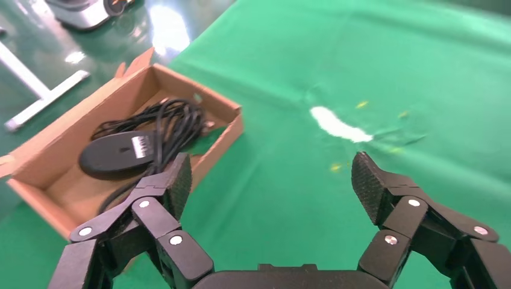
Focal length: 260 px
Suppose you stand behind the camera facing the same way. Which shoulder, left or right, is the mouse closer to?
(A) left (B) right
A
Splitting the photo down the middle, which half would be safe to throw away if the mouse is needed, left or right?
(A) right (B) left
A
